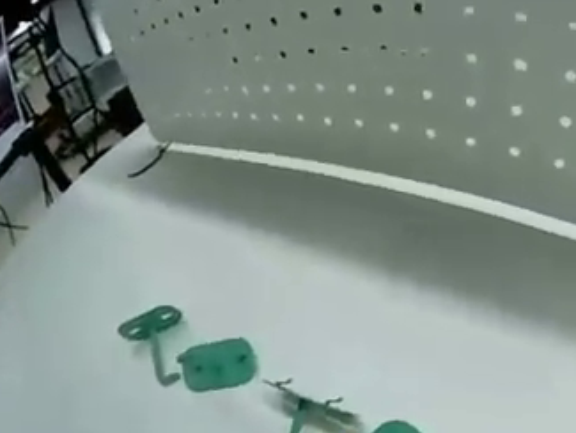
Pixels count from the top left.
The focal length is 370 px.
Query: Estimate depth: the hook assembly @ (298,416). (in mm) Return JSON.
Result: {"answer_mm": 152}
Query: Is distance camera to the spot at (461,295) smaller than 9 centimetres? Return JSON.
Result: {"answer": false}
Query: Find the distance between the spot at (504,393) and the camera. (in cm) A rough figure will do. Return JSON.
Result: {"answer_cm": 13}
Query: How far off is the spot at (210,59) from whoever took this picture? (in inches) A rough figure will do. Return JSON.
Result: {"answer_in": 12}
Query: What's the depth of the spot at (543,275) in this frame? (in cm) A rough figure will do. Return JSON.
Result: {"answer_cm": 16}
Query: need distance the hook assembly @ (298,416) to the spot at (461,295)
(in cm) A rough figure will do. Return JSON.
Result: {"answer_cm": 10}
